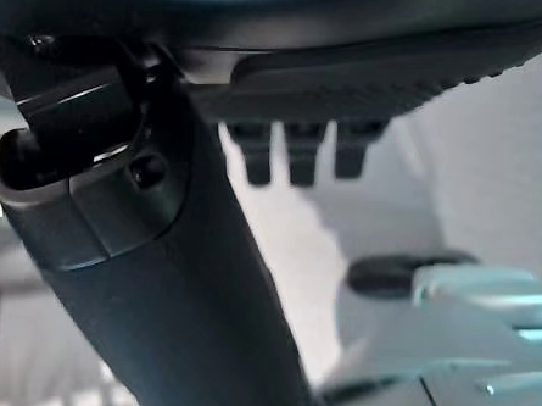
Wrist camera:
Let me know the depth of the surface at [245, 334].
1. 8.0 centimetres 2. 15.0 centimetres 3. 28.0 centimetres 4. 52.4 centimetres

1

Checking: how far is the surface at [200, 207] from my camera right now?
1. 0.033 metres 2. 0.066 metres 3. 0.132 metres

2

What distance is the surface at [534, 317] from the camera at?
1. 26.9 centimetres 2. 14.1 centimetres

1

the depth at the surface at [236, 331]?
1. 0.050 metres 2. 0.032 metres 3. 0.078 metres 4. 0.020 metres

3

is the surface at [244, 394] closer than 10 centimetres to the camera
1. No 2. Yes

2

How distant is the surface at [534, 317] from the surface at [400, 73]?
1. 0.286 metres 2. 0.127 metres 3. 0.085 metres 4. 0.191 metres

1

